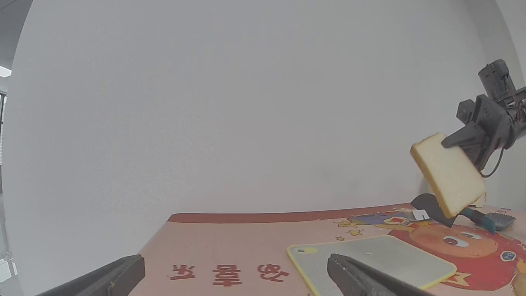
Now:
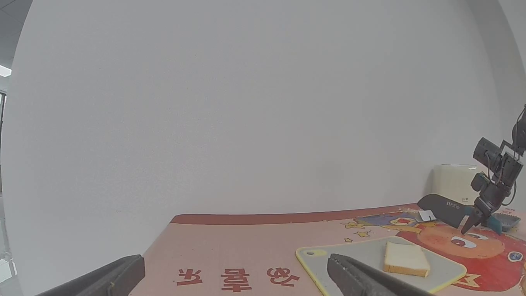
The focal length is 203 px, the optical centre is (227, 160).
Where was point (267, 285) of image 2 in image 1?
[257, 280]
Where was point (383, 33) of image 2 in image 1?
[378, 34]
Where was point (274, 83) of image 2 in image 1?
[269, 84]
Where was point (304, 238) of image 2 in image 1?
[297, 237]
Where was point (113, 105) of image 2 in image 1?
[112, 107]
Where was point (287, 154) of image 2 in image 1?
[282, 154]
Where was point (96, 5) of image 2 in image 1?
[95, 8]
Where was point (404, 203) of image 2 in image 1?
[398, 203]
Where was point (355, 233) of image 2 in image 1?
[347, 231]
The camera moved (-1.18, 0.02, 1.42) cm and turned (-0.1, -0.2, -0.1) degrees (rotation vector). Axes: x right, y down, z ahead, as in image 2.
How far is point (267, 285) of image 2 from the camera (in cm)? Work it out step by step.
Match in image 1: (257, 280)
Lens distortion: too large to triangulate
Estimated depth ≈ 25.2 cm
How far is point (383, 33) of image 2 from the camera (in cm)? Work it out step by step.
Match in image 1: (378, 34)
Lens distortion: too large to triangulate
Estimated depth ≈ 60.6 cm
